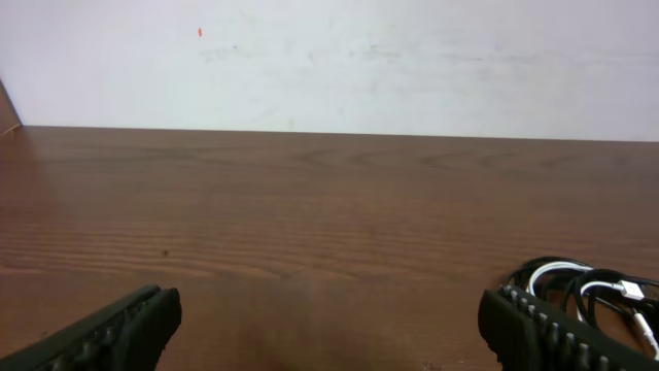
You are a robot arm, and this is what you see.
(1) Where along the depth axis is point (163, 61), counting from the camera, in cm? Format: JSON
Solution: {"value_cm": 56}
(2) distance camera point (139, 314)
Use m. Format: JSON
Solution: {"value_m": 0.08}
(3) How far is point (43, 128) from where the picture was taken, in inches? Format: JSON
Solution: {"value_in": 24}
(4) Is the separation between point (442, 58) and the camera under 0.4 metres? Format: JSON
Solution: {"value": false}
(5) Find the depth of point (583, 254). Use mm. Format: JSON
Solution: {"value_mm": 353}
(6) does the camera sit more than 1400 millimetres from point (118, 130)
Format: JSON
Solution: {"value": false}
